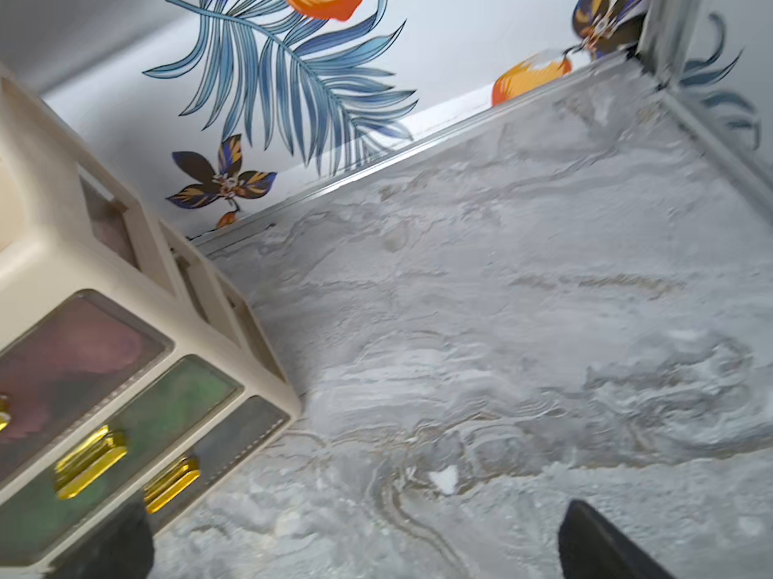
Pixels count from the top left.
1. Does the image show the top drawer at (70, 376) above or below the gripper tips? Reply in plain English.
In the image, the top drawer at (70, 376) is above the gripper tips.
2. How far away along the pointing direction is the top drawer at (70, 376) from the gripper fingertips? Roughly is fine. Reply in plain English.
In the gripper's forward direction, the gap from the tips to the top drawer at (70, 376) measures 122 mm.
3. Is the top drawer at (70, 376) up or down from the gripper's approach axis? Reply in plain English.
To aim directly at the top drawer at (70, 376), the end effector must shift, in its own frame, down.
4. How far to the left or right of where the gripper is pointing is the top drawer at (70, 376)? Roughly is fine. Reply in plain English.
I need to move sideways to line up with the top drawer at (70, 376), and the move is 160 mm left.
